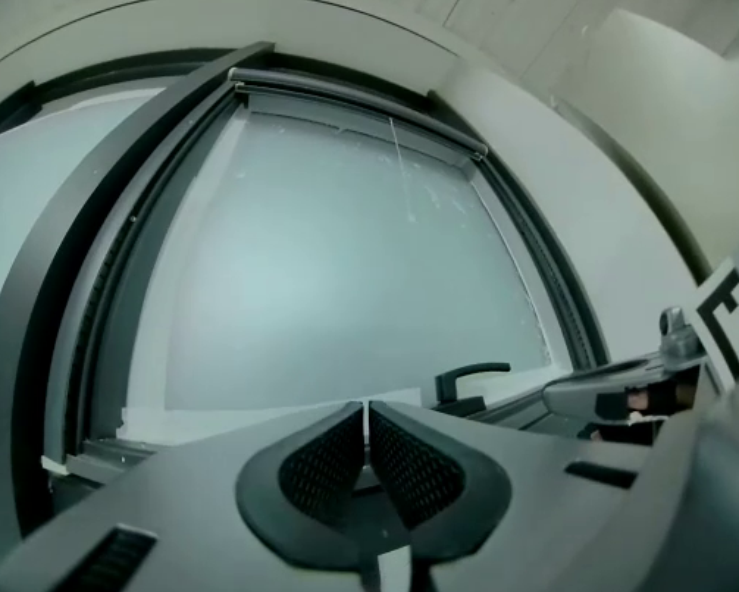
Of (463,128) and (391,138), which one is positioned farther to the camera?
(463,128)

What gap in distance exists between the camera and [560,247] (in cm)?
47.5

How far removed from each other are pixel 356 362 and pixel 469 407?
15.9 cm

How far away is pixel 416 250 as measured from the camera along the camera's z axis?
1.380 ft

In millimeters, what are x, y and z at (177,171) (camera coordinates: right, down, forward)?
(-296, -195, 250)

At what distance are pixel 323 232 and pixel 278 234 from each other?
0.245ft

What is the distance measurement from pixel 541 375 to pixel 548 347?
0.302ft

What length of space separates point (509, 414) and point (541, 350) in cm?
29.2

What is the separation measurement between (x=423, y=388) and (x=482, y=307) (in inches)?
8.80

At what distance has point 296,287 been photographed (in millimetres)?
297

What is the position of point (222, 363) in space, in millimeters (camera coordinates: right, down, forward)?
(-168, 77, 219)

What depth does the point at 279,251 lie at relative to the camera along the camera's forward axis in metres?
0.31

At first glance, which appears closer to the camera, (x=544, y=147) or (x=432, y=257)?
(x=432, y=257)

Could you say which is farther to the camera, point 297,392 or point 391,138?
point 391,138

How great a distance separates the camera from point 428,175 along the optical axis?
1.958ft

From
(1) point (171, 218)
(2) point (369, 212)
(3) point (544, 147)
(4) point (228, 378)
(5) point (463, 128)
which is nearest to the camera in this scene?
(4) point (228, 378)

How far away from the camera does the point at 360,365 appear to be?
0.28 m

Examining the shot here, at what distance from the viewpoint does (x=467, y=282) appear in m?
0.44

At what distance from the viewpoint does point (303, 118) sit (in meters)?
0.52

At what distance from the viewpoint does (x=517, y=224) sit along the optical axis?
1.811 ft

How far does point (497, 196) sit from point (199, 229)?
769 millimetres

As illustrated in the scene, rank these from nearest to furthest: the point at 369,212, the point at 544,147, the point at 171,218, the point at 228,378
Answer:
the point at 228,378 → the point at 171,218 → the point at 369,212 → the point at 544,147

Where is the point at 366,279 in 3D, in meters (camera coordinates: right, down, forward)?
(-0.005, -0.026, 0.346)
